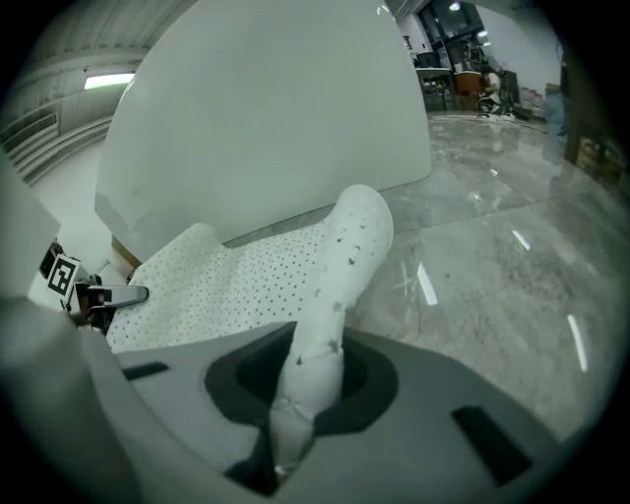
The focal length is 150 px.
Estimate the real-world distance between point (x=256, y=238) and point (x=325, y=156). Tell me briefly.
Around 24.5 centimetres.

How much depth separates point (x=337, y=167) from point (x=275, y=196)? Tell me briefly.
It's 5.2 centimetres deeper.

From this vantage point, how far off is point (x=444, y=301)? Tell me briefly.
The camera is 11.6 centimetres from point (x=444, y=301).

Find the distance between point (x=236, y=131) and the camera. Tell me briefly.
Point (x=236, y=131) sits about 21.9 centimetres away.

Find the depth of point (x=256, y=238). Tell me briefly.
Depth: 35.9 centimetres.

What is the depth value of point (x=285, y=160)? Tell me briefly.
26.0 centimetres or so.

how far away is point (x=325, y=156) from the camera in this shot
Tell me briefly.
Depth: 25.0 centimetres.

